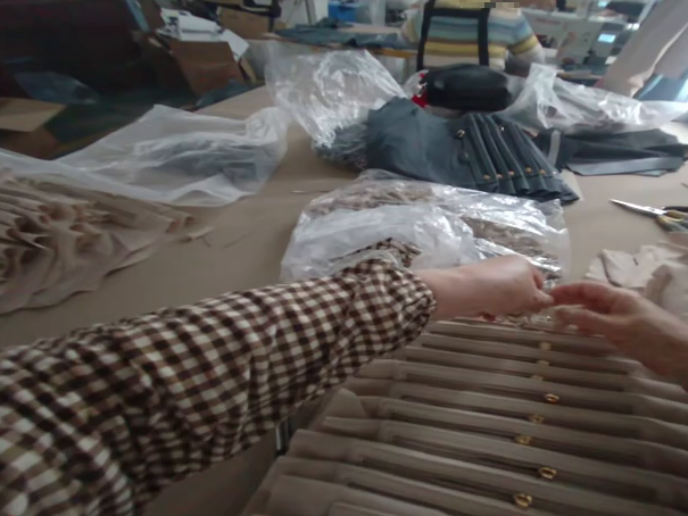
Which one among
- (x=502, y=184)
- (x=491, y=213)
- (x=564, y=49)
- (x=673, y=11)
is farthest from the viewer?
(x=564, y=49)

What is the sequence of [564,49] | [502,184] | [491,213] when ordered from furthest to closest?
[564,49] → [502,184] → [491,213]

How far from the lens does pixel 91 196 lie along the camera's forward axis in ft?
2.002

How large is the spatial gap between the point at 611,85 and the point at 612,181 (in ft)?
1.443

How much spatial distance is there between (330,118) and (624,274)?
56.3cm

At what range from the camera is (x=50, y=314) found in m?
0.441

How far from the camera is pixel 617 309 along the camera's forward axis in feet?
0.841

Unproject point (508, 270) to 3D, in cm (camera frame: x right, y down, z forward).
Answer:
(12.9, 1.2, 26.0)

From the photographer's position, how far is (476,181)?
1.797ft

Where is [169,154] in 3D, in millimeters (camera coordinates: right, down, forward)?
(-278, -231, 675)

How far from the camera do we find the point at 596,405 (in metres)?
0.267

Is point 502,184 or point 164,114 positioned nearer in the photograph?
point 502,184

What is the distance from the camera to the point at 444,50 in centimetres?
120.9

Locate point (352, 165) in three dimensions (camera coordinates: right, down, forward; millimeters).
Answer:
(20, -226, 662)

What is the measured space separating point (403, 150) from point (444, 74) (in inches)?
13.76

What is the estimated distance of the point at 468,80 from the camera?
72.6 cm

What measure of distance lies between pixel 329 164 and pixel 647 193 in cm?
60.5

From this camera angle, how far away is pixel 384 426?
283mm

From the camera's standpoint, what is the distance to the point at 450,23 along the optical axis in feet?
3.774

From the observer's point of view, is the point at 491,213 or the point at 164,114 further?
the point at 164,114

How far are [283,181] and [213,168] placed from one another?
112mm

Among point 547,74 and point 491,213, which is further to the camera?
point 547,74

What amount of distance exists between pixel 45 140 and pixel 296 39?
64.87 inches
